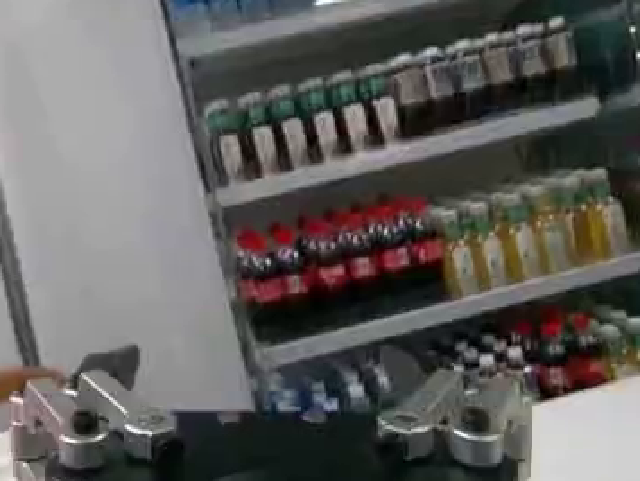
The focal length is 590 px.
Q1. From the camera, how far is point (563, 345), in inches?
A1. Its depth is about 55.4 in.

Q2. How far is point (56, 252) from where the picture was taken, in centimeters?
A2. Around 172.8 cm.

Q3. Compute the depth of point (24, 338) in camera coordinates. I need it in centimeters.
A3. Close to 170.6 cm.

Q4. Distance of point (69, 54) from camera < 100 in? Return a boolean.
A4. True

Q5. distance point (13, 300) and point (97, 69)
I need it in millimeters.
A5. Looks like 760 mm.

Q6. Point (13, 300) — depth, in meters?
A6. 1.698 m, roughly.

